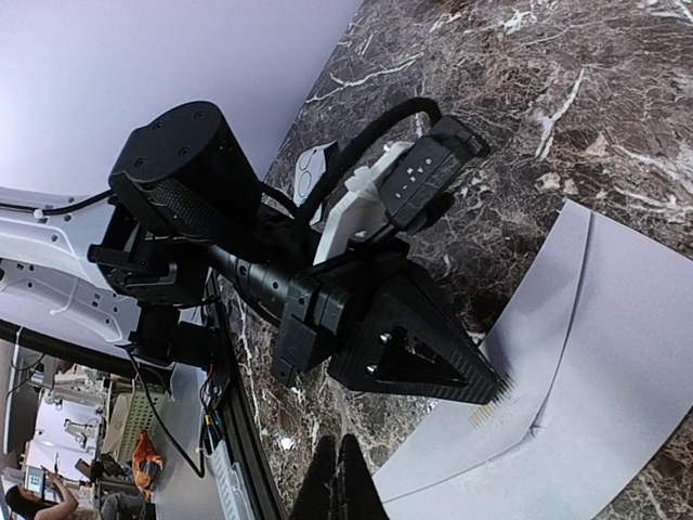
- Given 40 centimeters, is the surface at x=548, y=186 nearer the camera than that? True or false?
- True
- Can you tell how far the surface at x=246, y=56 is from the camera in centimeters?
- 55.9 centimeters
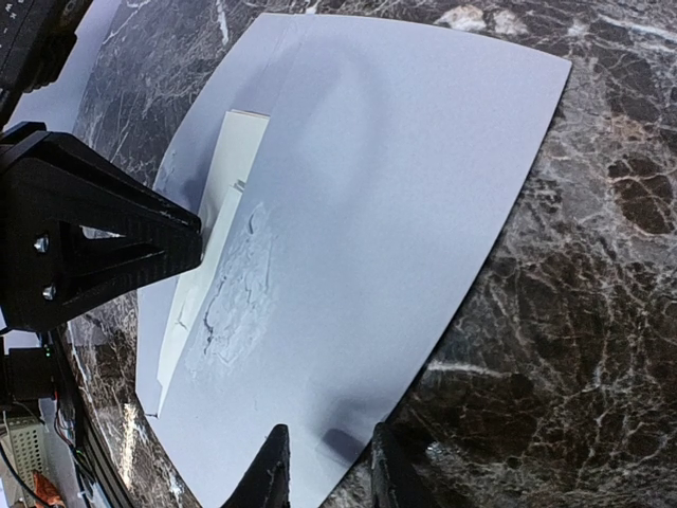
- Given 12 centimeters, is the surface at x=102, y=121 nearer the camera than that? True or false?
- False
- Can you tell how far the surface at x=510, y=456 is from the camera in centimeters?
- 7.3 centimeters
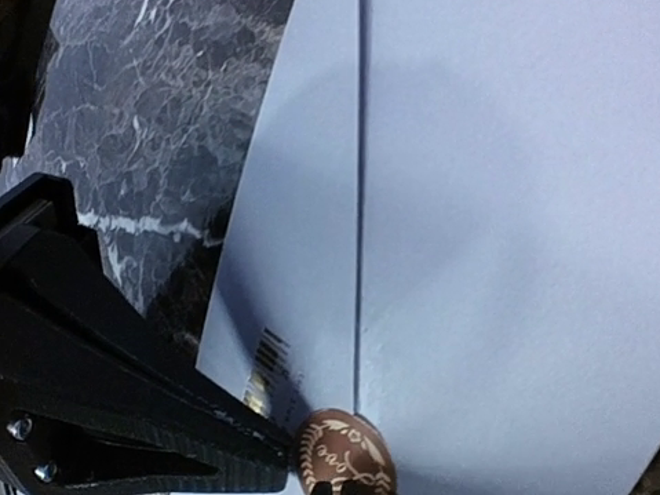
- Given 9 centimeters, is the surface at x=159, y=53 nearer the camera than that? True or false?
- False
- Can you tell how far the surface at x=416, y=106 is from the camera in centimeters?
- 9.1 centimeters
